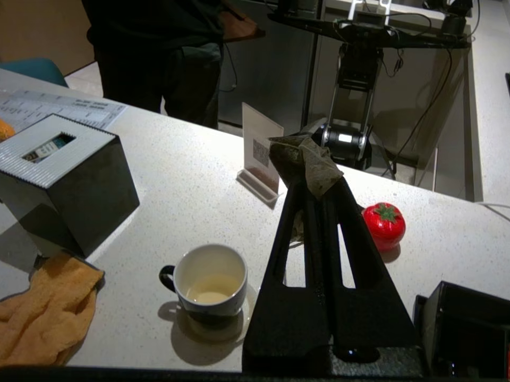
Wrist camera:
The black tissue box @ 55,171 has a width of 0.205 m.
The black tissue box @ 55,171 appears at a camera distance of 0.455 m.
